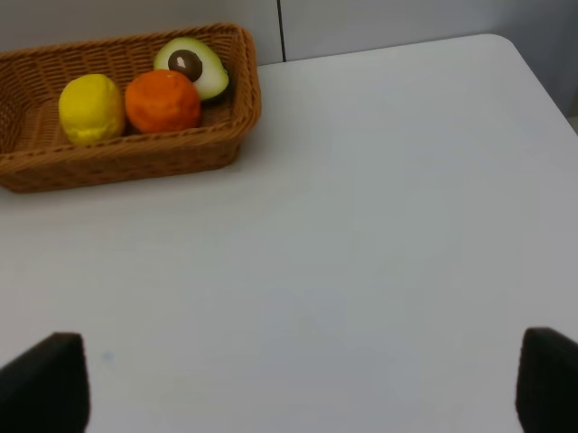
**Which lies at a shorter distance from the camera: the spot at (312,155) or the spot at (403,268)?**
spot at (403,268)

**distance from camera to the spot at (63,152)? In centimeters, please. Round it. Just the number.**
48

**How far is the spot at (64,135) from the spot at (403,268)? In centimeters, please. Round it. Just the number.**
38

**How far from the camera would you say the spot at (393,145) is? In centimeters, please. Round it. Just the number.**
55

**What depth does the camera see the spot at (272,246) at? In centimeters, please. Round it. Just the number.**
48

